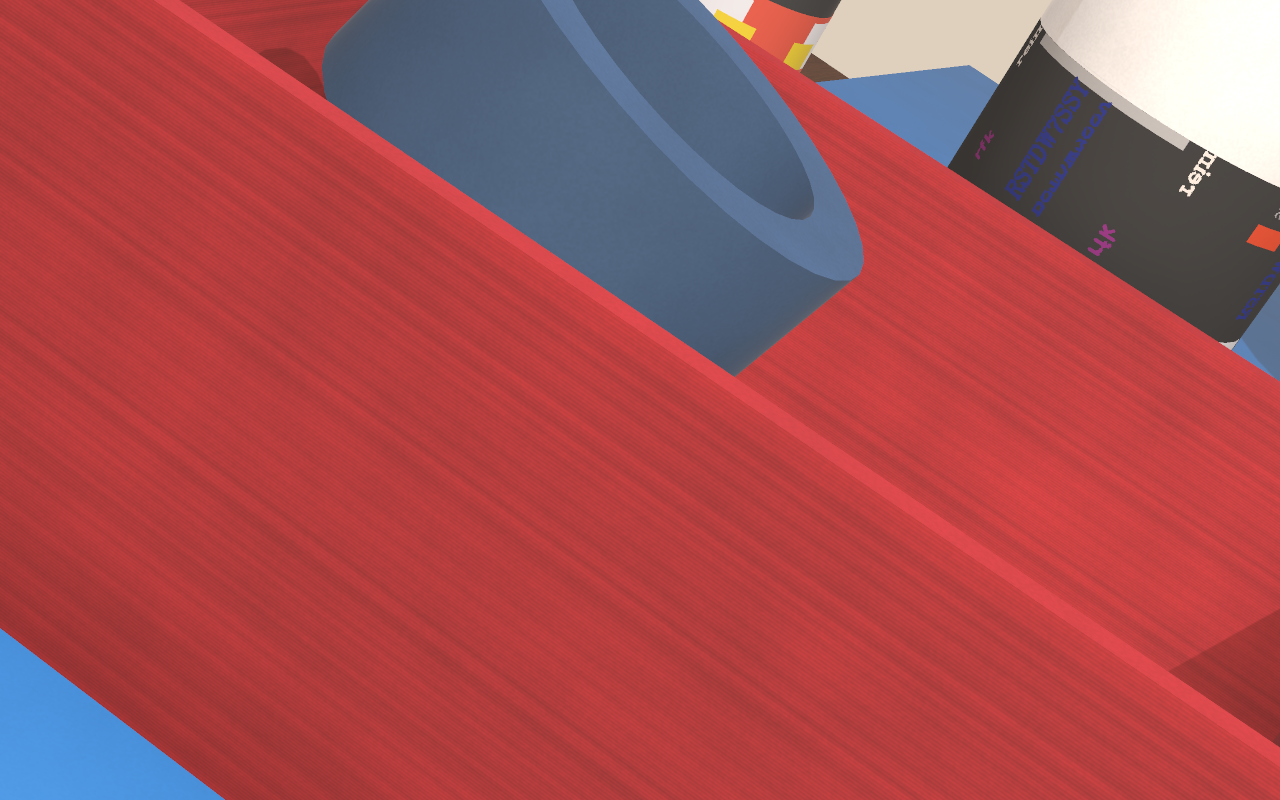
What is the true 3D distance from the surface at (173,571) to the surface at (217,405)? I get 0.033 meters.
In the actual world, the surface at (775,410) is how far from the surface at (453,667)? Roughly 0.073 meters in a straight line.
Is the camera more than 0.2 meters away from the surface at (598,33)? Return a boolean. true
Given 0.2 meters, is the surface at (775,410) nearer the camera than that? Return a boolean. false
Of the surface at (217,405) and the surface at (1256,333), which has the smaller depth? Going with the surface at (217,405).
